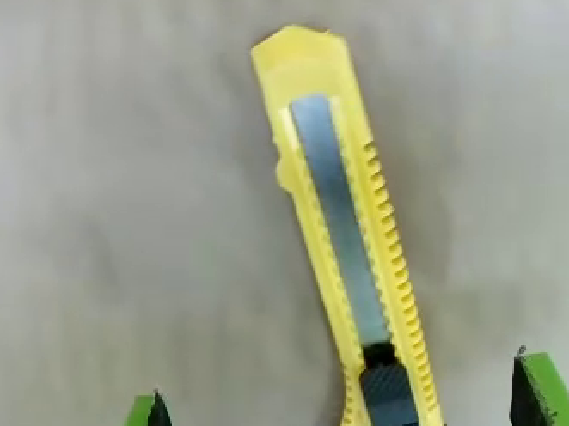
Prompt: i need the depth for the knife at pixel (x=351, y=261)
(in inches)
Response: About 6.3 inches

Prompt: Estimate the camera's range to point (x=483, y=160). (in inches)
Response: About 6.1 inches

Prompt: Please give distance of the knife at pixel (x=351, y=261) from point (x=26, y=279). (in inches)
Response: About 3.8 inches

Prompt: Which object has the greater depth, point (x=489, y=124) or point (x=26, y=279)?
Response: Point (x=26, y=279)

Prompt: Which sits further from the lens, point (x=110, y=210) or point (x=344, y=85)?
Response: Point (x=110, y=210)

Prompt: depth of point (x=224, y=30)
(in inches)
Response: About 5.8 inches

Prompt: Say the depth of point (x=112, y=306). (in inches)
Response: About 7.0 inches

